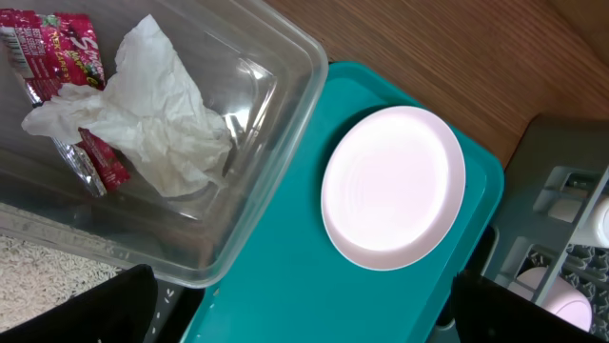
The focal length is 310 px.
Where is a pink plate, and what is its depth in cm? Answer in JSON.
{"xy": [394, 177], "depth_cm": 35.7}
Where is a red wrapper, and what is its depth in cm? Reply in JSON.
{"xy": [49, 41], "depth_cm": 22.0}
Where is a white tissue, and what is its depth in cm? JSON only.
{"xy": [148, 115], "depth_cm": 24.1}
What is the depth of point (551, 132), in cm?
39.4
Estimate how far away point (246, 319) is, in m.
0.337
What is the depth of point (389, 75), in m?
0.340
